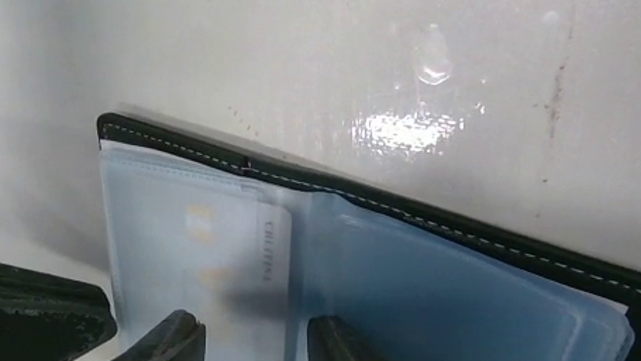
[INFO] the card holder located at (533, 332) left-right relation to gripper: right
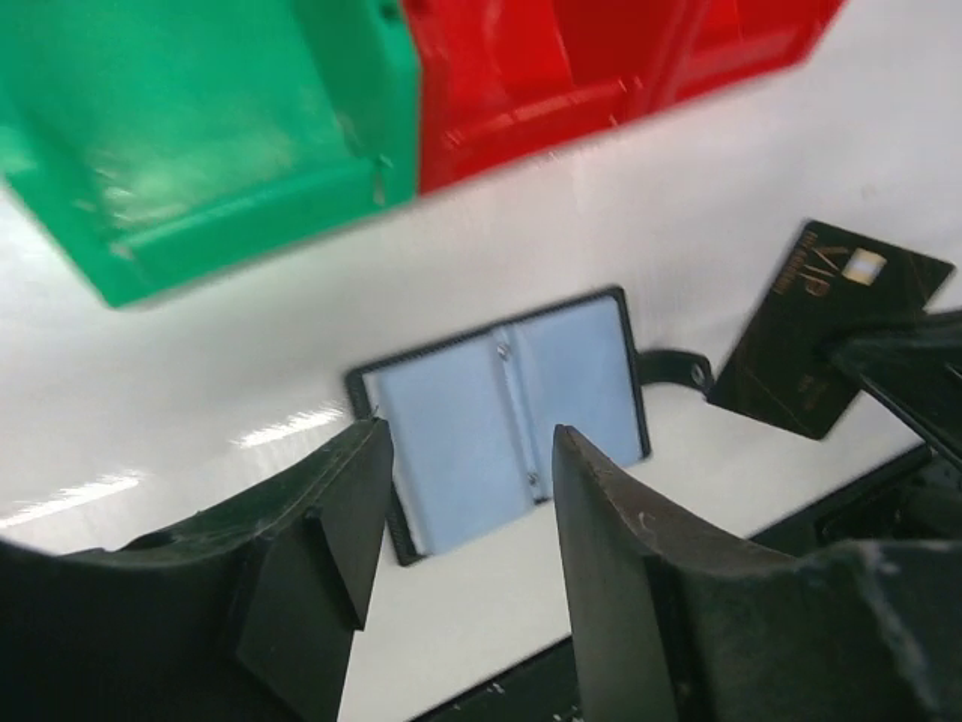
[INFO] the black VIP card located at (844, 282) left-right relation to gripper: right
